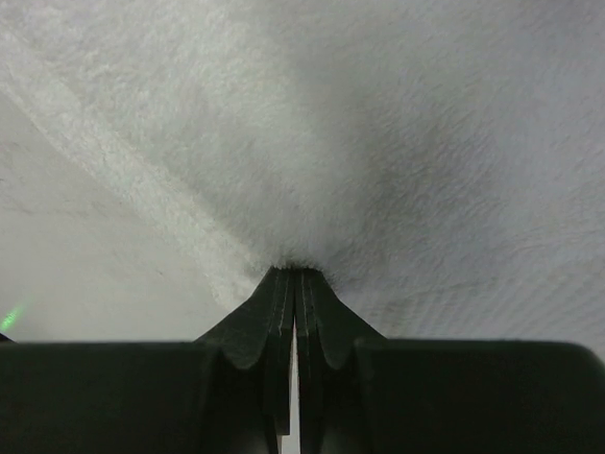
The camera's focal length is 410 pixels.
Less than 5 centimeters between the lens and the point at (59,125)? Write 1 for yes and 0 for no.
0

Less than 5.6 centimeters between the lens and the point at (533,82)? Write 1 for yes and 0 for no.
0

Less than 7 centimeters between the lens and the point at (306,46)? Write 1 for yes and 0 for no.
0

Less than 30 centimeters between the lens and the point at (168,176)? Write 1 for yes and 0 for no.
1

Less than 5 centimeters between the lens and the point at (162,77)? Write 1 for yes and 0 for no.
0

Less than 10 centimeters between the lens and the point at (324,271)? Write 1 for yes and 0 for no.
0

